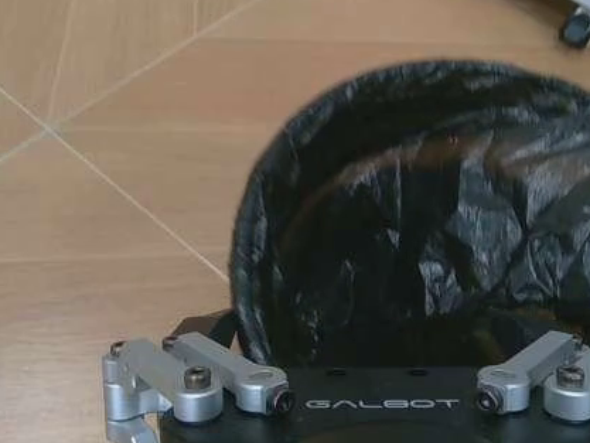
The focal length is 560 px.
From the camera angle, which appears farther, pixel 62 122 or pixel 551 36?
pixel 551 36

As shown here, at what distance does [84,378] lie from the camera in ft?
1.410

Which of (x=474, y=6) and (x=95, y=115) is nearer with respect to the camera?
(x=95, y=115)

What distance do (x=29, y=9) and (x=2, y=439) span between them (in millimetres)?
443

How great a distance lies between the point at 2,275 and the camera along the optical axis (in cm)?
45.7

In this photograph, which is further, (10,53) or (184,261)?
(10,53)

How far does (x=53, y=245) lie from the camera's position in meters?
0.475

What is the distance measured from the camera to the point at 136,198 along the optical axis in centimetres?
50.7

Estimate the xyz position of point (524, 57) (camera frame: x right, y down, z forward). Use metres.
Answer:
(0.294, -0.210, 0.685)

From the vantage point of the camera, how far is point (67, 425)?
410 millimetres

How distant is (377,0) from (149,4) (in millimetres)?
280

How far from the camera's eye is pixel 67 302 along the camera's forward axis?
1.485ft

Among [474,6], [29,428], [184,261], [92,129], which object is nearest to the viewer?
[29,428]

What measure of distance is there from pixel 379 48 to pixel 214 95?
0.693ft

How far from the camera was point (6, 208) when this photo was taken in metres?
0.487

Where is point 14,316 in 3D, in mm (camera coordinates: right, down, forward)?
(-212, 72, 442)

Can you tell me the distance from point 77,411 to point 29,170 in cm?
21.9

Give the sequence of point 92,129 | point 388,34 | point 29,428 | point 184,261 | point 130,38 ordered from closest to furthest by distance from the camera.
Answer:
point 29,428 → point 184,261 → point 92,129 → point 130,38 → point 388,34

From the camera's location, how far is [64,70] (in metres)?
0.575

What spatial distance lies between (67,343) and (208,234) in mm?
139

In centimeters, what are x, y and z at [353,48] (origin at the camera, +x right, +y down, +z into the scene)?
(6.8, -20.2, 64.1)

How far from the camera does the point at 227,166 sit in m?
0.535

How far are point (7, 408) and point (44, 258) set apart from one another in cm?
11.6
